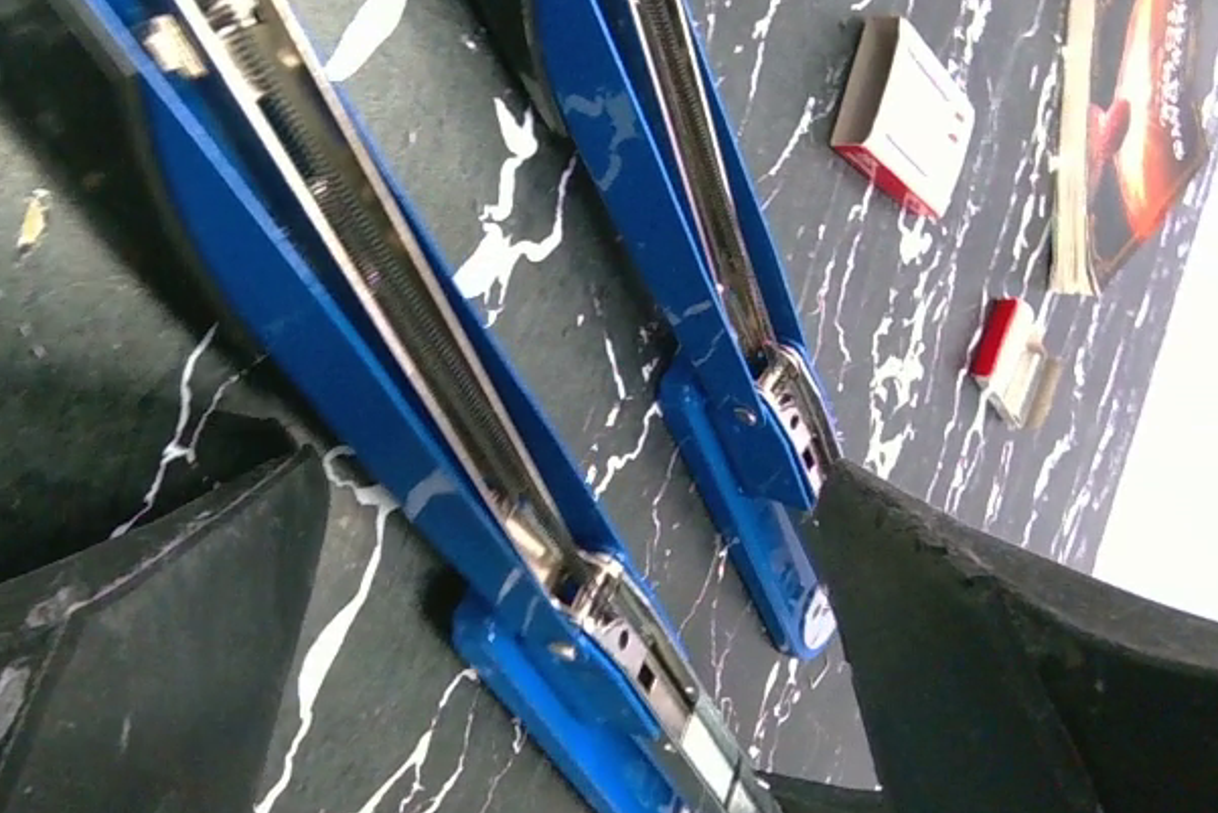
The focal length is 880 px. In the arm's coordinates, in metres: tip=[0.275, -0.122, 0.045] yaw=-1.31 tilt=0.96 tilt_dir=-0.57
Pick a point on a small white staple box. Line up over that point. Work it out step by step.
Small white staple box: pixel (904, 116)
Spot straight below the gripper: (531, 461)
Offset right in the image ≈ 0.164 m
Offset up in the image ≈ 0.059 m
Image right, in the arm's axes = (cos(yaw), sin(yaw)) = (cos(-1.31), sin(-1.31)) = (0.258, -0.966)
Image up, in the arm's axes = (-sin(yaw), cos(yaw)) = (0.966, 0.258)
Move = offset right * image right + offset up * image up = 0.164 * (0.258, -0.966) + 0.059 * (0.966, 0.258) = (0.099, -0.143) m
New position = tip + move = (0.275, -0.122) + (0.099, -0.143) = (0.374, -0.265) m
Length of the move = sqrt(0.099^2 + (-0.143)^2) = 0.174 m
Lined up already (within 0.02 m)? 0.174 >= 0.02, so no
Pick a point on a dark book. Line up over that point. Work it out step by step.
Dark book: pixel (1131, 136)
Spot straight below the gripper: (531, 461)
Offset right in the image ≈ 0.437 m
Offset up in the image ≈ 0.049 m
Image right, in the arm's axes = (cos(yaw), sin(yaw)) = (cos(-1.31), sin(-1.31)) = (0.258, -0.966)
Image up, in the arm's axes = (-sin(yaw), cos(yaw)) = (0.966, 0.258)
Move = offset right * image right + offset up * image up = 0.437 * (0.258, -0.966) + 0.049 * (0.966, 0.258) = (0.160, -0.409) m
New position = tip + move = (0.275, -0.122) + (0.160, -0.409) = (0.435, -0.531) m
Length of the move = sqrt(0.160^2 + (-0.409)^2) = 0.439 m
Lined up already (within 0.02 m)? 0.439 >= 0.02, so no
